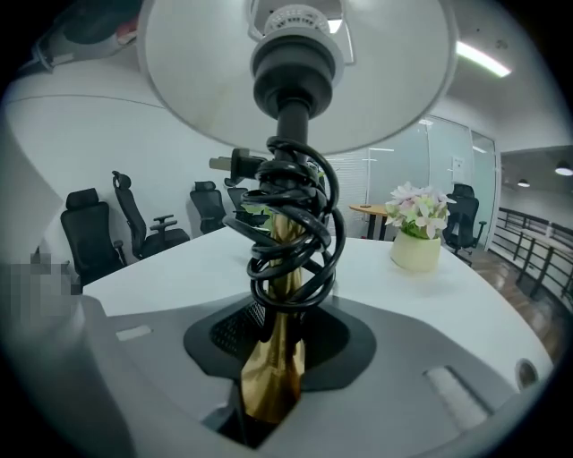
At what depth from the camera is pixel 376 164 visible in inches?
68.27

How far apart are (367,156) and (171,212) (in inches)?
113.11

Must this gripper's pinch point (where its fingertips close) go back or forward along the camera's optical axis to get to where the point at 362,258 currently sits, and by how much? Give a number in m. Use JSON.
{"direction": "forward", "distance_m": 0.195}

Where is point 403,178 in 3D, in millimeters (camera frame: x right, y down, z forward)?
(1786, -722, 1612)

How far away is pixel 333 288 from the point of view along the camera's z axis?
0.214m

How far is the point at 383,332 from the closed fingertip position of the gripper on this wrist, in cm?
15.4

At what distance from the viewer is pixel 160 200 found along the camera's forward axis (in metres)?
1.286

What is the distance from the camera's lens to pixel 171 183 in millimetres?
1388

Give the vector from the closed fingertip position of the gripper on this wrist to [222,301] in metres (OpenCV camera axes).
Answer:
(-0.092, 0.066, 0.078)

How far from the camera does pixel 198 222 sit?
1809 mm

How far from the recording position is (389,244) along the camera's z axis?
0.370 metres

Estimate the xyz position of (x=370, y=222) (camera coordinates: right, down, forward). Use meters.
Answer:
(0.952, -0.041, 1.382)

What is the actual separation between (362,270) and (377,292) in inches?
2.66

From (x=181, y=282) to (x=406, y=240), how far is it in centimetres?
48.0

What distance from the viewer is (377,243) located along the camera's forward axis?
0.381 metres

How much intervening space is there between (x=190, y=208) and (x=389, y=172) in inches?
117.08

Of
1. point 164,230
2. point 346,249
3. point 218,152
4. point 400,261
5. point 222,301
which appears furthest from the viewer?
point 218,152

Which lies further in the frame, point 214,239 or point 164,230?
point 164,230

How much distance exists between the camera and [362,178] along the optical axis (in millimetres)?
1876

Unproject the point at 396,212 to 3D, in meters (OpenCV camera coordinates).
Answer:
(0.254, -0.031, 0.260)

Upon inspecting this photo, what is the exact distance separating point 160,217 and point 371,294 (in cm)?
186.9

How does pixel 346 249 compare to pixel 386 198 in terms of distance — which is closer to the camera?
pixel 346 249

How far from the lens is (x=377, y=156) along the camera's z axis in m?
1.700

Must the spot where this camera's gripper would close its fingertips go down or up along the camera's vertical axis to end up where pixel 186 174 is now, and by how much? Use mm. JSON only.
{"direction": "up", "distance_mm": 762}

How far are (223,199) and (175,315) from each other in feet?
7.731

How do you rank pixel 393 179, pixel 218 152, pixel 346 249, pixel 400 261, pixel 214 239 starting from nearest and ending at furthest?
pixel 400 261 < pixel 346 249 < pixel 214 239 < pixel 393 179 < pixel 218 152
